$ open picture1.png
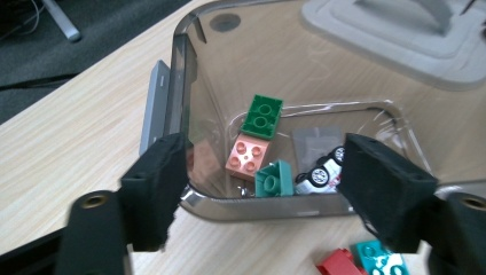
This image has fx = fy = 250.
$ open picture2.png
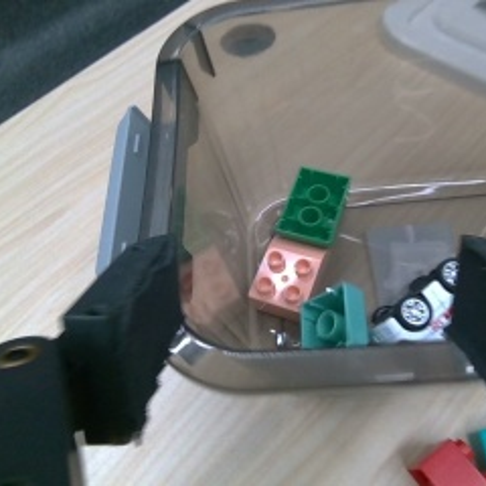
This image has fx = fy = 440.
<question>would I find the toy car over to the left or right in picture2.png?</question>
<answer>Right.</answer>
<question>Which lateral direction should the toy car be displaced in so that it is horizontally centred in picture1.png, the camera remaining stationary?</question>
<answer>Left.</answer>
